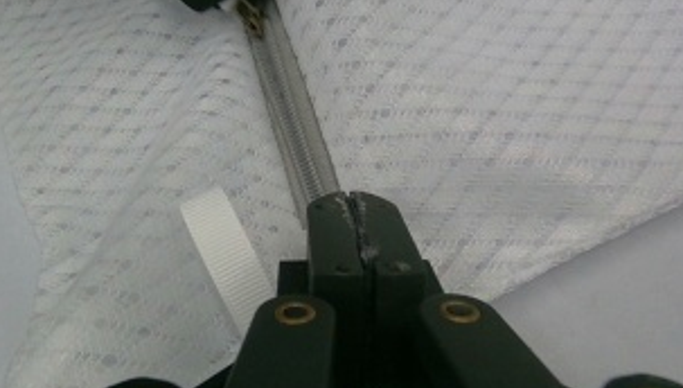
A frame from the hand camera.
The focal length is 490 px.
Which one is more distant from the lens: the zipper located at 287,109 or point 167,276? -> zipper located at 287,109
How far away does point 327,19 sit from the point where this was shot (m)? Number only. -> 0.143
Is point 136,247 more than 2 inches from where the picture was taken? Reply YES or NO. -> YES
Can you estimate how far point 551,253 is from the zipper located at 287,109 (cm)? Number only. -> 7.0
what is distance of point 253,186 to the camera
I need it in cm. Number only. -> 10.9
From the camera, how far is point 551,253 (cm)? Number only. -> 10.8
